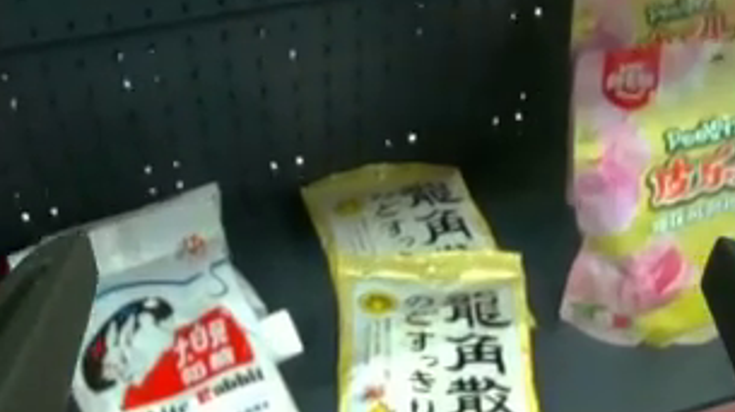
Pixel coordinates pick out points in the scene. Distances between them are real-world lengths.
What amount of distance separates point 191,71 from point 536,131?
31.1 centimetres

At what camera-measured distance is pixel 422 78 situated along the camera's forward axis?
64.0cm

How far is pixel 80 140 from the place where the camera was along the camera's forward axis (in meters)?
0.571

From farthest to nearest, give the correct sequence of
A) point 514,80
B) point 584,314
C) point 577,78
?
point 514,80
point 584,314
point 577,78

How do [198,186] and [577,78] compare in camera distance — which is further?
[198,186]

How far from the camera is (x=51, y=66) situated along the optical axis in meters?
0.532

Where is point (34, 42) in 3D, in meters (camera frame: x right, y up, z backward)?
(-0.215, 0.104, -0.519)

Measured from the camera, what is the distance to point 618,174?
1.596 ft

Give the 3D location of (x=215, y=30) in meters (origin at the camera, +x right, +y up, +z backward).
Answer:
(-0.104, 0.119, -0.556)

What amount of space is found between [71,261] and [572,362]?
0.474 m

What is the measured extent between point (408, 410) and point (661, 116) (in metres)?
0.233

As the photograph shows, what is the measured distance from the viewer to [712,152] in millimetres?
487

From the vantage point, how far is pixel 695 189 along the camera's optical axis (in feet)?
1.634

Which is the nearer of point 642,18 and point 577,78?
point 577,78

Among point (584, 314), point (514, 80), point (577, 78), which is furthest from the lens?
point (514, 80)

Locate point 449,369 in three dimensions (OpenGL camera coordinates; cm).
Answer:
(5.3, -10.7, -50.5)

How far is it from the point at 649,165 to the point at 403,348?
190mm

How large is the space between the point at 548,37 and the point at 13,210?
0.436m

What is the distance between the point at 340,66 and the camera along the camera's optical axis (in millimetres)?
609

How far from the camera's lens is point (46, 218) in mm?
600

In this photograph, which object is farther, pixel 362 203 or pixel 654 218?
pixel 362 203

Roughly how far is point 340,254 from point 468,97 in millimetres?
177

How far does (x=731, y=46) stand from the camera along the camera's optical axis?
48.7cm
